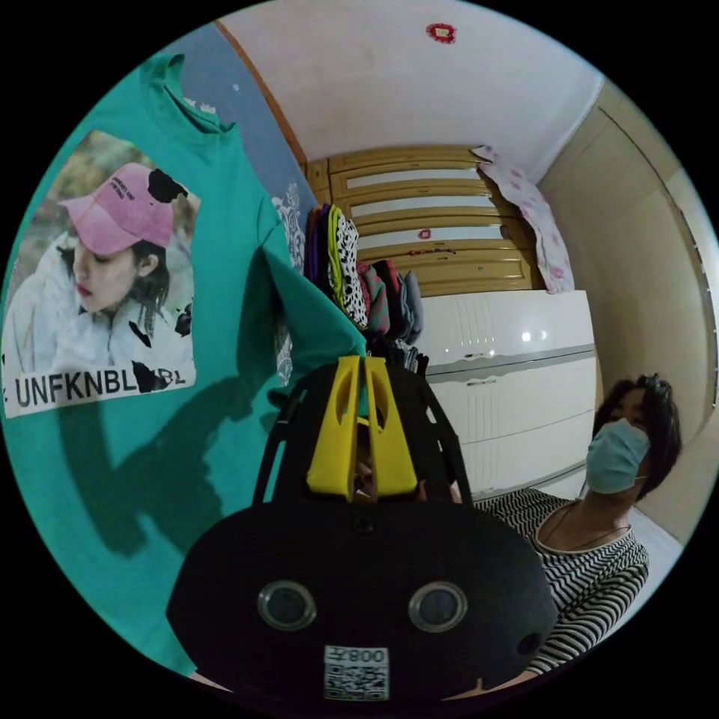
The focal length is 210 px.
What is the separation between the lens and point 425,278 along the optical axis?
6.014 ft

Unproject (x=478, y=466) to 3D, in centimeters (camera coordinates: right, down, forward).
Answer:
(112.9, 97.7, 174.2)

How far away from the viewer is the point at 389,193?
1.89m

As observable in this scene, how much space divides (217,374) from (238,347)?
0.07m

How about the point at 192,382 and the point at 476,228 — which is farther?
the point at 476,228

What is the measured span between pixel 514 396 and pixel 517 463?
2.382 ft

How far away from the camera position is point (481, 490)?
172.9 cm

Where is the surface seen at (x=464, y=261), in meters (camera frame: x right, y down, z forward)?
(0.985, -1.022, 1.766)

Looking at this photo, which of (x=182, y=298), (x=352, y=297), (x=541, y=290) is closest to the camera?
(x=182, y=298)

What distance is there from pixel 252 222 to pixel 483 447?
7.349 feet

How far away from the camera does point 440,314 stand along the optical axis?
1.75 m

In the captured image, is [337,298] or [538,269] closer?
[337,298]

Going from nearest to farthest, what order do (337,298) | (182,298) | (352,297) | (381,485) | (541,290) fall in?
(381,485) < (182,298) < (337,298) < (352,297) < (541,290)

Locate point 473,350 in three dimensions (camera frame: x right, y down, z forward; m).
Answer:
(0.970, -0.134, 1.706)

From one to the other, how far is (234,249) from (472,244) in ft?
7.23

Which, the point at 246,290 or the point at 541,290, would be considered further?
the point at 541,290

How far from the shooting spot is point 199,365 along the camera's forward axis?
248mm

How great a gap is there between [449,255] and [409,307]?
949 mm

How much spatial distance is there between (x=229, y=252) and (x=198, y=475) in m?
0.38

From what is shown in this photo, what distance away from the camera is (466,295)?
1.71m

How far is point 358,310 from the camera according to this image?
92.4 centimetres

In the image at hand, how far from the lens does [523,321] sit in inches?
62.75

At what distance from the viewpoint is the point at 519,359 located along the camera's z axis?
161.6cm
